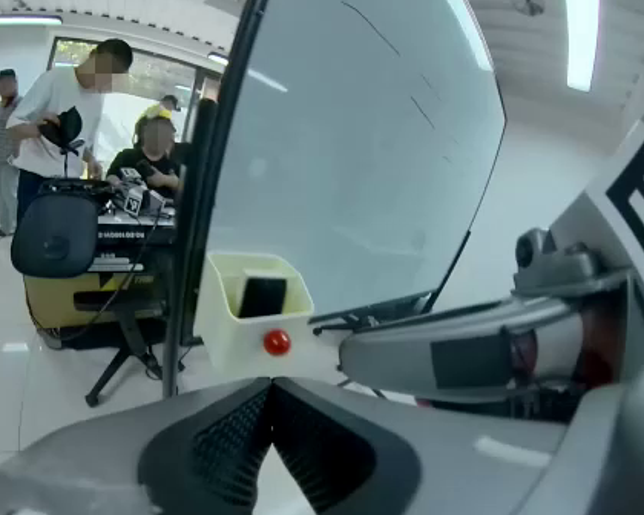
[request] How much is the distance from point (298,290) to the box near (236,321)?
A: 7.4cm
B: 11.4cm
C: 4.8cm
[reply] B
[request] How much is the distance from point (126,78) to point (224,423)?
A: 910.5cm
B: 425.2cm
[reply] B
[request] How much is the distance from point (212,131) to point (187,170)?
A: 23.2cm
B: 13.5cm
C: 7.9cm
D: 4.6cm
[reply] D
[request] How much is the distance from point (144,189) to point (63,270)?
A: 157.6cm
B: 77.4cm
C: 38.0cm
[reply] C
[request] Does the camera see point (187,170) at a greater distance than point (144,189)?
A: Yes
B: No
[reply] B
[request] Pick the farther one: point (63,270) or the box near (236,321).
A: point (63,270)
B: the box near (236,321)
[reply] A
